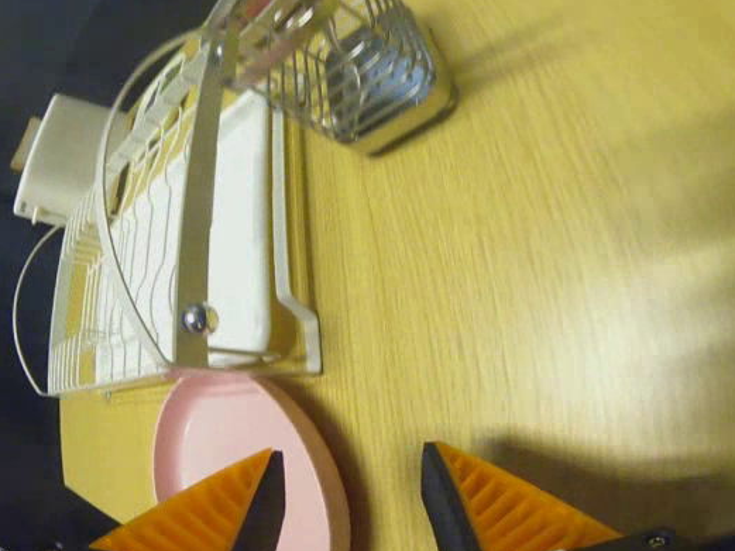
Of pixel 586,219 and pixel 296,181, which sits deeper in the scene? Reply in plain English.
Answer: Of pixel 586,219 and pixel 296,181, the more distant from the viewpoint is pixel 296,181.
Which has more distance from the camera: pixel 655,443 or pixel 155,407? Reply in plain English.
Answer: Ranking pixel 155,407 and pixel 655,443 by depth, the farther comes out as pixel 155,407.
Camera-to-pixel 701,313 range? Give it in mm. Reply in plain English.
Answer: The z-distance from the camera to pixel 701,313 is 118mm.
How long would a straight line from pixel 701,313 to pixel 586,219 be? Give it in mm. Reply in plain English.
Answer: In the real scene, pixel 701,313 and pixel 586,219 are separated by 59mm, point to point.
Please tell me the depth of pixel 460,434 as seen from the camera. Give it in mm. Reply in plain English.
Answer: Looking through the camera, pixel 460,434 is about 178mm away.
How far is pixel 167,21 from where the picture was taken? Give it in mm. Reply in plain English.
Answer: From the viewpoint of this photo, pixel 167,21 is 587mm away.
